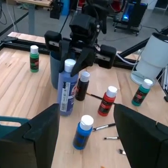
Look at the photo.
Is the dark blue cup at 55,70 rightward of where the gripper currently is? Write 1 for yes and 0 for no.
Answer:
0
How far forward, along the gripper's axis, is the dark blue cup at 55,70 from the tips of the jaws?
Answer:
Around 361 millimeters to go.
